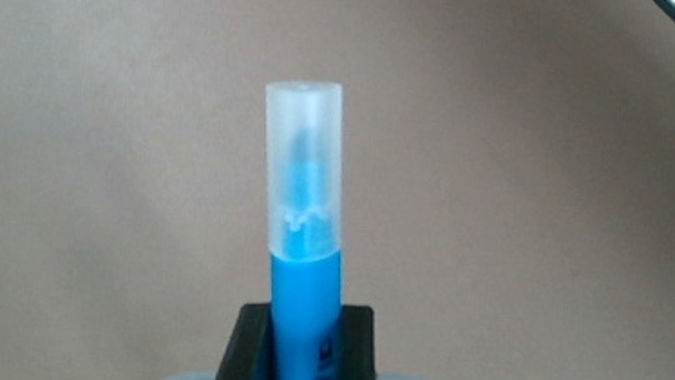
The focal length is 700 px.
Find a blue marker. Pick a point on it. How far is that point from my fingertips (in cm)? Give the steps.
Where the fingertips would meet: pixel (311, 352), depth ≈ 16.4 cm
Blue marker: pixel (303, 107), depth ≈ 14.4 cm
Ahead = object depth − fingertip depth = 14.4 − 16.4 = -2.0 cm
Right of the fingertips ≈ 0.0 cm
Down from the fingertips ≈ -5.8 cm
Straight-line distance = √(ahead² + right² + down²) = √((-2.0)² + 0.0² + (-5.8)²) = 6.1 cm
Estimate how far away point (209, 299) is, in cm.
30.7
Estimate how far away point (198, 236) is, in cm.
31.6
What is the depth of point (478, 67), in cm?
35.7
